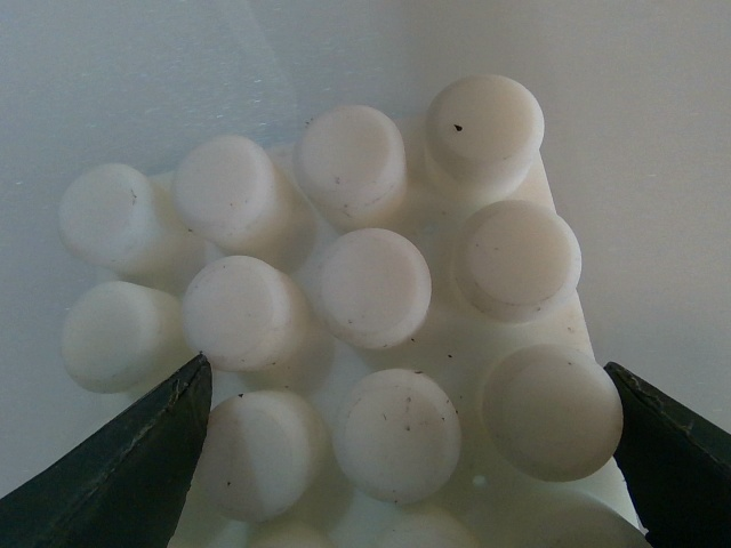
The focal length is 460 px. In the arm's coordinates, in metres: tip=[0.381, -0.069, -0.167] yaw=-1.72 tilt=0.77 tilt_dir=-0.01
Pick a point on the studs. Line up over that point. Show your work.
Studs: pixel (371, 287)
Going straight down, the gripper lands at: (401, 381)
Offset right in the picture ~ -0.006 m
Offset up in the picture ~ 0.018 m
Picture right, in the arm's axes = (cos(yaw), sin(yaw)) = (cos(-1.72), sin(-1.72)) = (-0.149, -0.989)
Picture up, in the arm's axes = (-sin(yaw), cos(yaw)) = (0.989, -0.149)
Move = offset right * picture right + offset up * picture up = -0.006 * (-0.149, -0.989) + 0.018 * (0.989, -0.149) = (0.019, 0.003) m
New position = tip + move = (0.381, -0.069) + (0.019, 0.003) = (0.400, -0.066) m
Distance to move = sqrt(0.019**2 + 0.003**2) = 0.019 m
Lined up already (within 0.02 m)? 0.019 < 0.02, so yes
